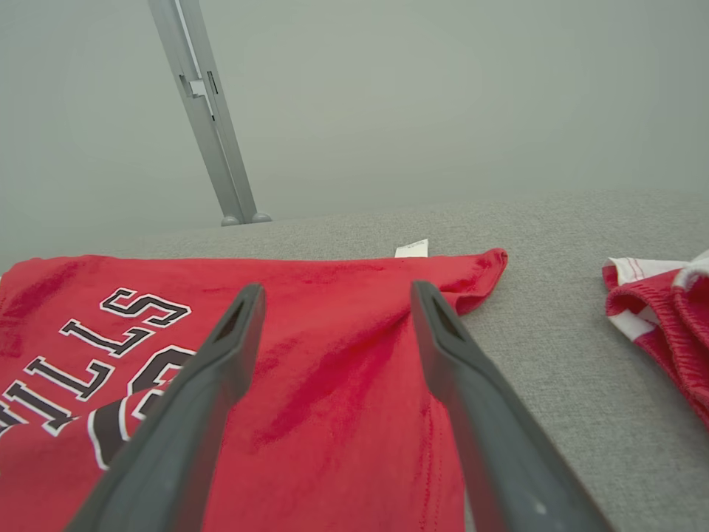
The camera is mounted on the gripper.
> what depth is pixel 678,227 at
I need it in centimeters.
32.3 centimeters
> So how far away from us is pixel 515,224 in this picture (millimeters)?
350 millimeters
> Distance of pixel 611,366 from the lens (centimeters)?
20.9 centimeters
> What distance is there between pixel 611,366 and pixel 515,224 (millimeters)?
169 millimeters
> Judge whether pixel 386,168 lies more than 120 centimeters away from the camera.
no
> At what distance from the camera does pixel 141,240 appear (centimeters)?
41.3 centimeters
